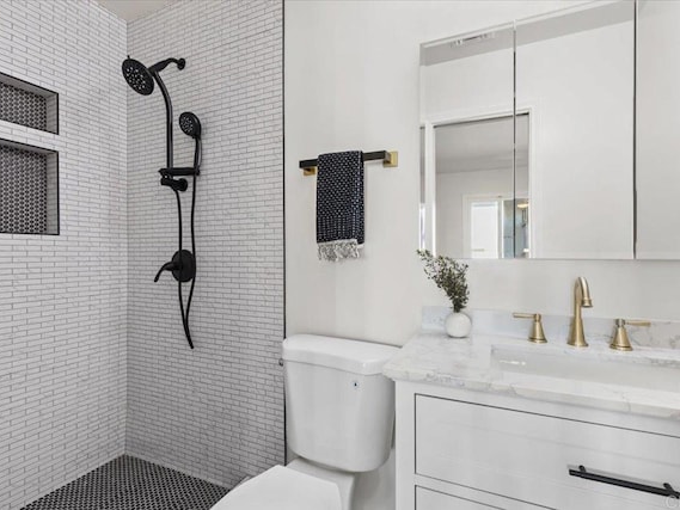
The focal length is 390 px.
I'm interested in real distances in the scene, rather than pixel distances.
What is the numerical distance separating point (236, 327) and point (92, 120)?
4.50 feet

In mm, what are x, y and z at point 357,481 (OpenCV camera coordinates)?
(74, 922, 1575)

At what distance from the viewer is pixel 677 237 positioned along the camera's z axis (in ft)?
3.86

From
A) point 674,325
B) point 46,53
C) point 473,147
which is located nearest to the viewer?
point 674,325

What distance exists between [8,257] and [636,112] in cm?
252

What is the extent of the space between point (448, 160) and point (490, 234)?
320mm

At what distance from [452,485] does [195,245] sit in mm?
1585

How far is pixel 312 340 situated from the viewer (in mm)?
1535

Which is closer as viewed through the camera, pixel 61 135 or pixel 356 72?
pixel 356 72

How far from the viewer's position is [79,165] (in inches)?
80.5

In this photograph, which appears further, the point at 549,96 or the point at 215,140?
the point at 215,140

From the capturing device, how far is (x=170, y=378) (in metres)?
2.11

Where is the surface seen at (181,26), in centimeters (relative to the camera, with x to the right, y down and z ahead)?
(-84, -120, 206)

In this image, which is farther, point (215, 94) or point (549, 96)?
point (215, 94)

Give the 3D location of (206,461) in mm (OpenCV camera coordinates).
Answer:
(-684, 1058, 1997)

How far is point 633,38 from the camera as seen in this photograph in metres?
1.22

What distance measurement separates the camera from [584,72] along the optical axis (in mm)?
1269

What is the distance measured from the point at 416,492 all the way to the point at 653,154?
4.07 ft

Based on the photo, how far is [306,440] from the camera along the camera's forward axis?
1.43 m

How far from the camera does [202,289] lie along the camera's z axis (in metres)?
2.00

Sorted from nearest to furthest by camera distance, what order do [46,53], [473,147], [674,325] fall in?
[674,325]
[473,147]
[46,53]

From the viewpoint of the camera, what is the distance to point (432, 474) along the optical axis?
1.02 metres

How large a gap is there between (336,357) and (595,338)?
2.82 feet
